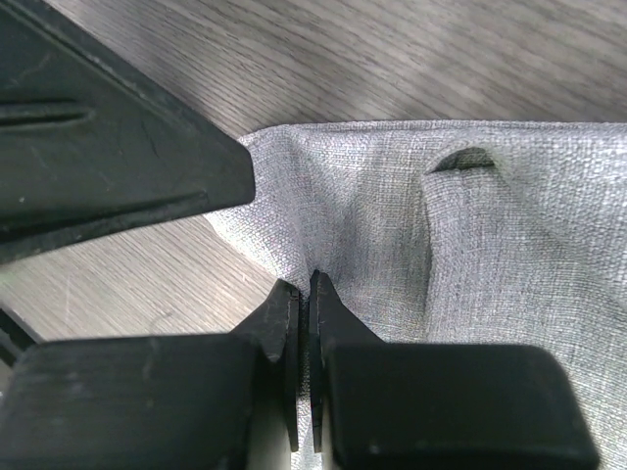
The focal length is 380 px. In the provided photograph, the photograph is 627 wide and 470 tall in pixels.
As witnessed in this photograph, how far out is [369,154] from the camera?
0.126 metres

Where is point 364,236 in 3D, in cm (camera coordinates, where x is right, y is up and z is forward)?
(1.8, -0.1, 13.8)

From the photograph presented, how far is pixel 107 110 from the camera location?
0.072 m

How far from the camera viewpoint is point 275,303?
0.348ft

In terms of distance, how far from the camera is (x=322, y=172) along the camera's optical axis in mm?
134

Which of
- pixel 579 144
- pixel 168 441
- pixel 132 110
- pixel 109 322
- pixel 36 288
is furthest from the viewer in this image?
pixel 36 288

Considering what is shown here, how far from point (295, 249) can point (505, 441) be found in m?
0.101

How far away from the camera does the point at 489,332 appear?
0.422 feet

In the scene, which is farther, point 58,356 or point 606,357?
point 606,357

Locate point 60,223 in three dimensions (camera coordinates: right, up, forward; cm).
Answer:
(-4.8, 0.2, 7.1)

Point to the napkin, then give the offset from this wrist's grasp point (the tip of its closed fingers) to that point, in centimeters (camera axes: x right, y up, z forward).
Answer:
[441,225], offset (4.3, 2.1, -2.8)

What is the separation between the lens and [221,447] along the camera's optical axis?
32mm

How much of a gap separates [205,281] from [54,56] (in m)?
0.133

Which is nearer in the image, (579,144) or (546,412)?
(546,412)

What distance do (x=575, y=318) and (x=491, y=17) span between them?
0.091 meters

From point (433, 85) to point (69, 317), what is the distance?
271 mm

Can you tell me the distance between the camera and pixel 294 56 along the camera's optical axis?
0.129m

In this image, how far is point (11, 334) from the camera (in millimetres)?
298
